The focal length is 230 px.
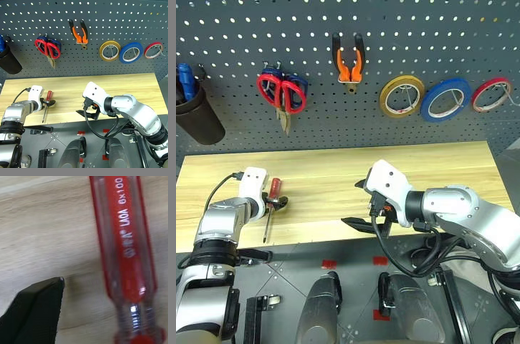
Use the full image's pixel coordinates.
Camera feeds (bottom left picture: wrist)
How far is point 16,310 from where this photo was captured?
2.88 inches

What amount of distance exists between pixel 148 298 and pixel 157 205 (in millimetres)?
48

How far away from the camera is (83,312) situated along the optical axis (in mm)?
114

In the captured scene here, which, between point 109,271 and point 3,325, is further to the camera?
point 109,271

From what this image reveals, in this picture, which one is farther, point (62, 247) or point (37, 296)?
point (62, 247)

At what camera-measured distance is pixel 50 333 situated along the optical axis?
0.084 metres

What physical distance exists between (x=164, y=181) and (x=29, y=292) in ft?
0.276

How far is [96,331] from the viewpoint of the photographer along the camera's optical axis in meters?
0.112

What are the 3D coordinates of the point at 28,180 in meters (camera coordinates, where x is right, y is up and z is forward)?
(-0.029, 0.042, 0.125)

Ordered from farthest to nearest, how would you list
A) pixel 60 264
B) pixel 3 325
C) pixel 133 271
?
1. pixel 60 264
2. pixel 133 271
3. pixel 3 325

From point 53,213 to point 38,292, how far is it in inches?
2.09

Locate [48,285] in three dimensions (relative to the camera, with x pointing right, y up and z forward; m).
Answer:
(-0.013, -0.010, 0.088)

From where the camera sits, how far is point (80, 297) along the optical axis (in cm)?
11.5

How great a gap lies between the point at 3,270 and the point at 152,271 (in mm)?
75

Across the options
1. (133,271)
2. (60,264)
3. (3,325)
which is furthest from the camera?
(60,264)

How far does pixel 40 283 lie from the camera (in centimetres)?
9.2

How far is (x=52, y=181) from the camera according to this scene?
123mm

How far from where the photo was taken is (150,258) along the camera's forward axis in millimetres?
98

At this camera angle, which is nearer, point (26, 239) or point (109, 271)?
point (109, 271)

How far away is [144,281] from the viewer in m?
0.095

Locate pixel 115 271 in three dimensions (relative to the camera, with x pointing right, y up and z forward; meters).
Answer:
(0.014, -0.005, 0.098)

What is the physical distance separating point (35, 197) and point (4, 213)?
0.060 ft

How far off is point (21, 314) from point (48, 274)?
0.159 feet
